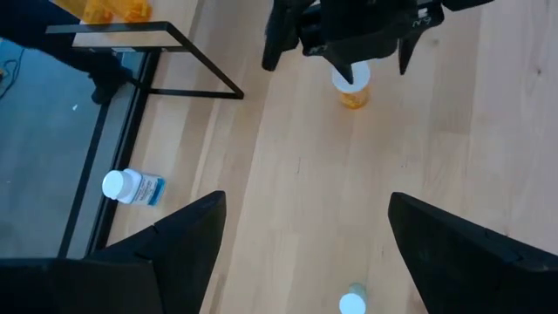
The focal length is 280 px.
Question: To pick up the white-capped bottle near x=132, y=187, how wide is it across?
Answer: 49 millimetres.

Question: Work out how long the white-capped bottle near x=132, y=187 is.
Answer: 88 millimetres.

Question: which one closer to camera, the white cap near x=351, y=299 or the white-capped bottle near x=132, y=187?
Answer: The white cap.

Question: Give me the direct distance from the white cap near x=351, y=299 to the white-capped bottle near x=132, y=187.
Answer: 335 millimetres.

